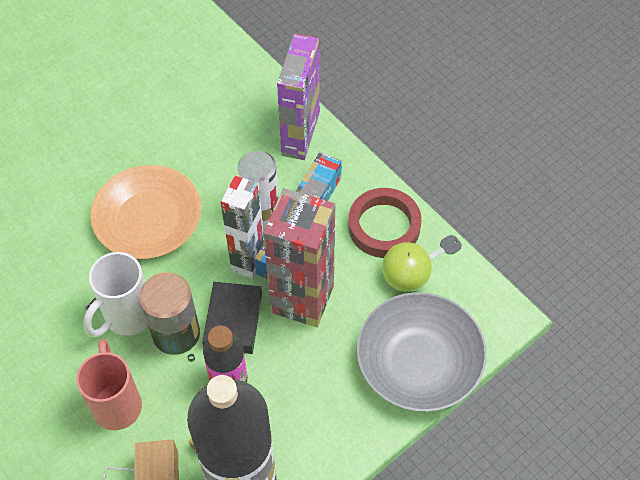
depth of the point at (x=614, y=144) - 270 centimeters.
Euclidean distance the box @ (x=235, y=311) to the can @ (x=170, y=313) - 13 centimeters.
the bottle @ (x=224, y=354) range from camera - 128 centimeters.
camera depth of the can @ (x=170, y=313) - 130 centimeters.
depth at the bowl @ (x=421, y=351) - 140 centimeters.
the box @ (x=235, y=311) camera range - 141 centimeters.
